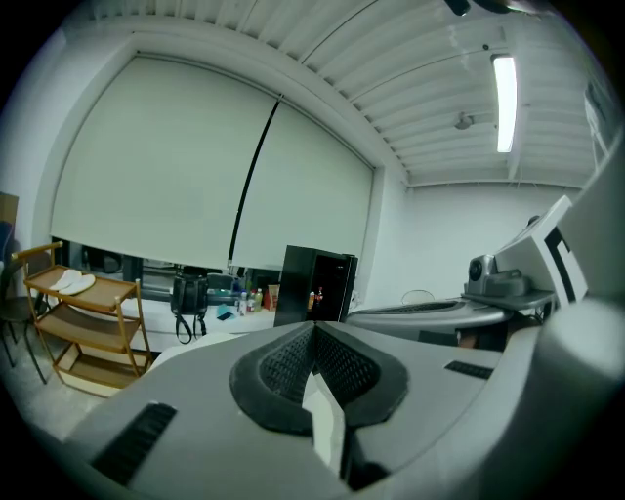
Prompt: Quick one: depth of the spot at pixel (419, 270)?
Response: 7.6 feet

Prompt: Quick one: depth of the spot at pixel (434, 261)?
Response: 7.1 feet

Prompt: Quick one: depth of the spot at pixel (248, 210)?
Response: 3.6 feet

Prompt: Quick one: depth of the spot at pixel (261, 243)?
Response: 3.9 feet

